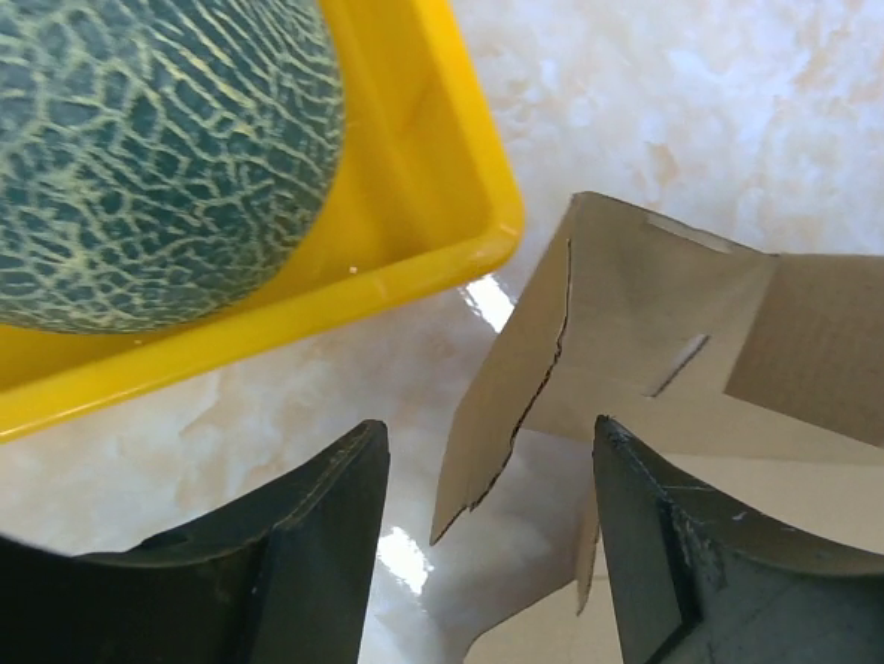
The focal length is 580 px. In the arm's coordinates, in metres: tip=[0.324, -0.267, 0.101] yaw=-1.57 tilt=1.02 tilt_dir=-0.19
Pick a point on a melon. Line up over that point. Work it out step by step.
Melon: at (173, 127)
Where the gripper would land: (428, 431)
Error right in the image ≈ -0.069 m
Error up in the image ≈ 0.056 m
Image right, in the arm's axes = (cos(yaw), sin(yaw)) = (cos(-1.57), sin(-1.57)) = (0.001, -1.000)
Image up, in the arm's axes = (-sin(yaw), cos(yaw)) = (1.000, 0.001)
Move = error right × image right + error up × image up = -0.069 × (0.001, -1.000) + 0.056 × (1.000, 0.001) = (0.056, 0.069) m
Target = tip + move = (0.324, -0.267) + (0.056, 0.069) = (0.380, -0.198) m
Length of the move = √(0.056² + 0.069²) = 0.089 m
Lined up before moving (within 0.02 m)? 0.089 ≥ 0.02, so no
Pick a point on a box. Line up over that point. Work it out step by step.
Box: at (790, 379)
Where the gripper would land: (428, 431)
Error right in the image ≈ 0.064 m
Error up in the image ≈ 0.012 m
Image right, in the arm's axes = (cos(yaw), sin(yaw)) = (cos(-1.57), sin(-1.57)) = (0.001, -1.000)
Image up, in the arm's axes = (-sin(yaw), cos(yaw)) = (1.000, 0.001)
Move = error right × image right + error up × image up = 0.064 × (0.001, -1.000) + 0.012 × (1.000, 0.001) = (0.012, -0.064) m
Target = tip + move = (0.324, -0.267) + (0.012, -0.064) = (0.336, -0.331) m
Length of the move = √(0.012² + (-0.064)²) = 0.065 m
Lined up before moving (within 0.02 m)? 0.065 ≥ 0.02, so no
